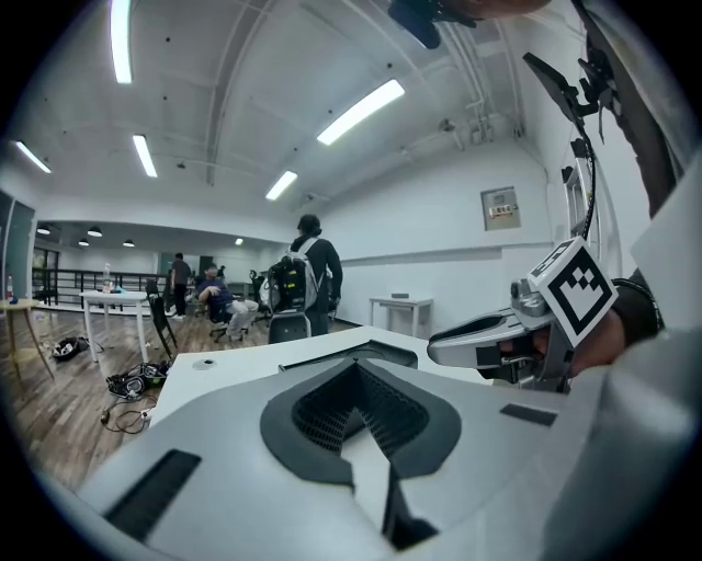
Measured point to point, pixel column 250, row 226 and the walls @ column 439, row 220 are 4.28m apart.
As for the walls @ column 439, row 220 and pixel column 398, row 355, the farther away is the walls @ column 439, row 220.
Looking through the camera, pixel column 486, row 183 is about 1.70m away.
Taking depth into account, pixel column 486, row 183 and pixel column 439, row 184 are 0.69m apart.
